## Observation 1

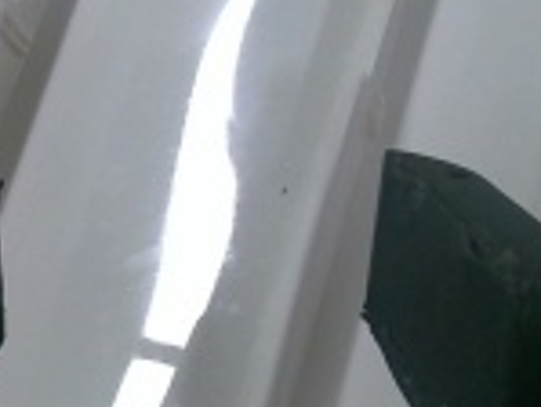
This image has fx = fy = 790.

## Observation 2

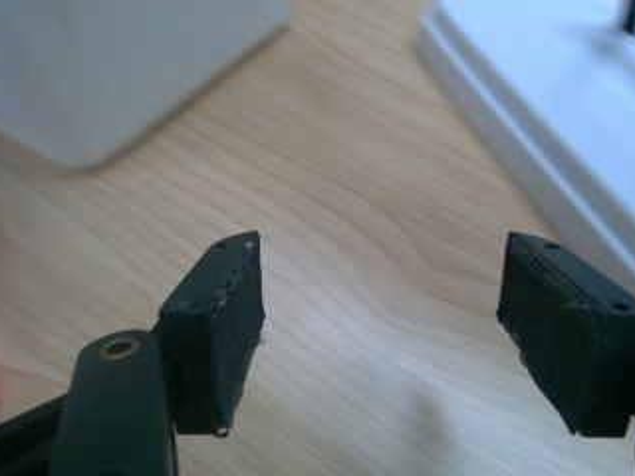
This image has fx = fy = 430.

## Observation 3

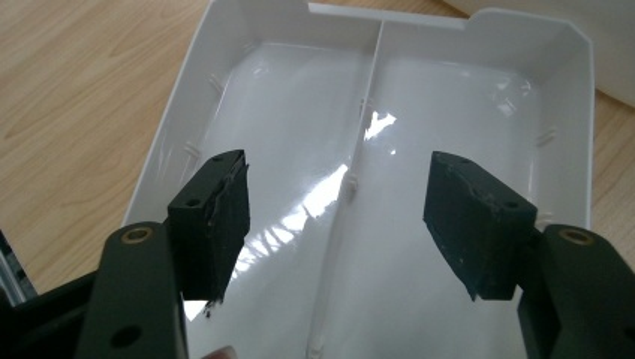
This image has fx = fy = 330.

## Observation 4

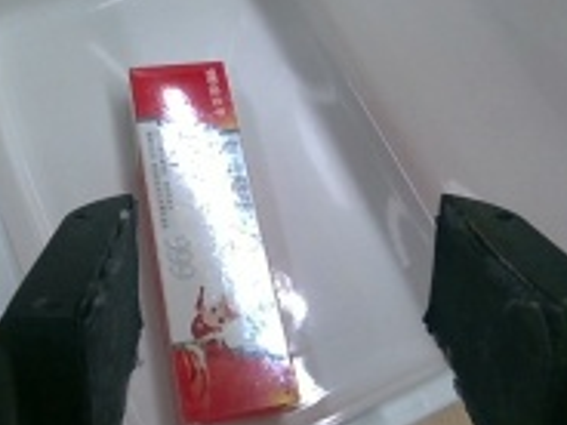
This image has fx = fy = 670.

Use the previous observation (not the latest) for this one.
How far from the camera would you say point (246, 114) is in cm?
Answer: around 17.7 centimeters
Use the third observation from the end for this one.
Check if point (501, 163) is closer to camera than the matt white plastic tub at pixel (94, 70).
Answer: nope
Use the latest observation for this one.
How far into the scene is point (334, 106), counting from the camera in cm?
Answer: around 30.9 centimeters
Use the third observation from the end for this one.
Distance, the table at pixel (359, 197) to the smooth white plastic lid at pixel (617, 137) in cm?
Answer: around 10.7 centimeters
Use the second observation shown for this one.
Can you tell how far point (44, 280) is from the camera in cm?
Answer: around 16.9 centimeters
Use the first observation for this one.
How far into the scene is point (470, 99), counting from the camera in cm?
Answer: around 17.6 centimeters
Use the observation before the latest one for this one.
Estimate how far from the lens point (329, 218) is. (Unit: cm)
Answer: around 15.7 centimeters
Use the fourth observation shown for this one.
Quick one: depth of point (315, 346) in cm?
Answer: around 26.2 centimeters
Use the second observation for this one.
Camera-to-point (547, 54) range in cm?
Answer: around 19.8 centimeters
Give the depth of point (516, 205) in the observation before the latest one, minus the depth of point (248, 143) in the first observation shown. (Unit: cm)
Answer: -10.6 centimeters
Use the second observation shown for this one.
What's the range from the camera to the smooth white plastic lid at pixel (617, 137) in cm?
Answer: around 16.5 centimeters
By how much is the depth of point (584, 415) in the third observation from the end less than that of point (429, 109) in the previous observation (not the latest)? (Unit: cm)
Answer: 10.1 centimeters
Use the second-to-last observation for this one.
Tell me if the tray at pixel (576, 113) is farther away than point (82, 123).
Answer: nope
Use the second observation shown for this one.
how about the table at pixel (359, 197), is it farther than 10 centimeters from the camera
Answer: yep
